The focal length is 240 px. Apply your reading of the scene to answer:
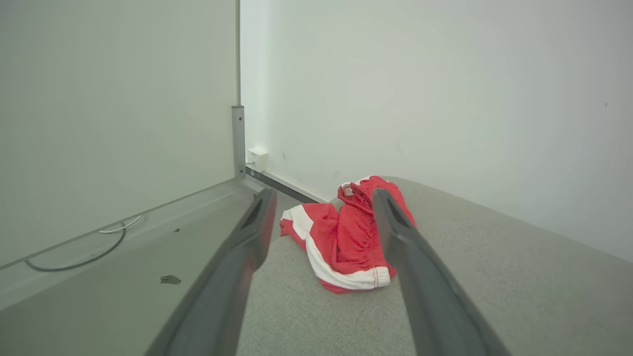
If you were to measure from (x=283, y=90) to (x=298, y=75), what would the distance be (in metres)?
0.09

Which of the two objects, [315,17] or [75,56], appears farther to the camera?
[315,17]

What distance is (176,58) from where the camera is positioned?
0.66m

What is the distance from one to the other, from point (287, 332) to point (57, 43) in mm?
717

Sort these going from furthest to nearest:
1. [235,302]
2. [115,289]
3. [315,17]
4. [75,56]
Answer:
1. [315,17]
2. [115,289]
3. [75,56]
4. [235,302]

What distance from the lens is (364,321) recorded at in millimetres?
238

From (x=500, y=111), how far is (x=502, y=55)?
0.13 m

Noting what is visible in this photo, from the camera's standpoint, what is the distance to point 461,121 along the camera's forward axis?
61.9 cm

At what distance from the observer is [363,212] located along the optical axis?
0.35m

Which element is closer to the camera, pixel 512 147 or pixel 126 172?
pixel 512 147

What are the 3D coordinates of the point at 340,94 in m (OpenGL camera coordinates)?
(0.076, 0.307, -0.789)

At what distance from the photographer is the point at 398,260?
79 millimetres

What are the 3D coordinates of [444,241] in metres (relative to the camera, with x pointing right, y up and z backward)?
(0.186, -0.079, -0.349)

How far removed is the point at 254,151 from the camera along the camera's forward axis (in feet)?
3.50

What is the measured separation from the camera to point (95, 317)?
53.2 centimetres

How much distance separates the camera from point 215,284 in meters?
0.06

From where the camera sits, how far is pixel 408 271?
73mm

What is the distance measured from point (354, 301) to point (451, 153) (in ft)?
1.84

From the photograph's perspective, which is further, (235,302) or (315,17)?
(315,17)

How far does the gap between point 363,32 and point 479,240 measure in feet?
2.11

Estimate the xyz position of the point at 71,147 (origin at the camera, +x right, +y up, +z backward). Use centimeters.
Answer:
(-58.4, 9.4, -53.9)

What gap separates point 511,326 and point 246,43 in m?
1.11

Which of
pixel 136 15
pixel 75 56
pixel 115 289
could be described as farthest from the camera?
pixel 115 289
